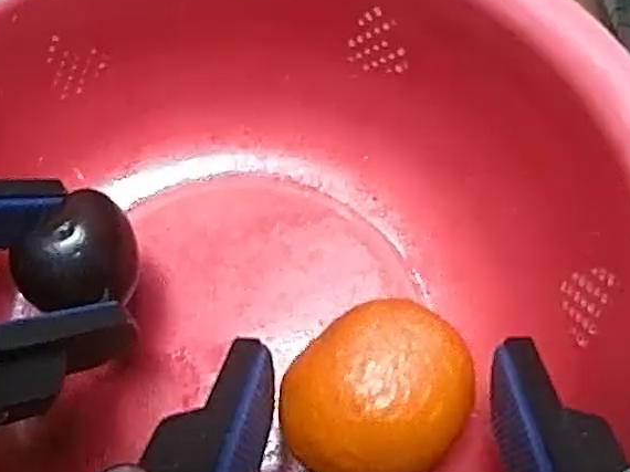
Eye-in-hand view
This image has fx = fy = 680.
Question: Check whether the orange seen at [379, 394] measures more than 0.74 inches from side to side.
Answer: Yes.

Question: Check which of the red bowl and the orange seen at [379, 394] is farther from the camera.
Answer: Of the red bowl and the orange seen at [379, 394], the one with the larger depth is the red bowl.

